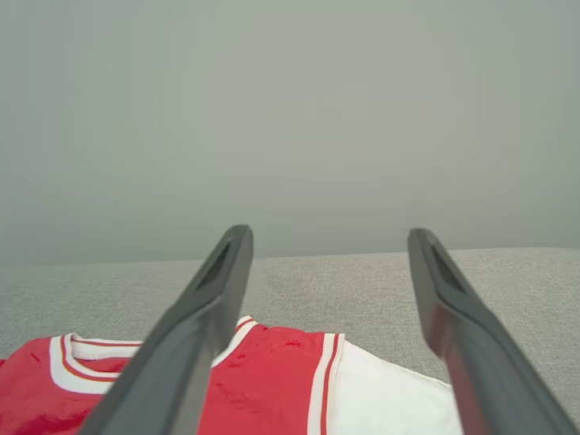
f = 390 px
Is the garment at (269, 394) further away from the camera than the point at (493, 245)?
no
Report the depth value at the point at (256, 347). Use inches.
11.9
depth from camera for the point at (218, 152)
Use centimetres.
57.5
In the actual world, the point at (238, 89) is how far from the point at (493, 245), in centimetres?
44.1
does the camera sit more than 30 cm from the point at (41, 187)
yes
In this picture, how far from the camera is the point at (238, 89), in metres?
0.525
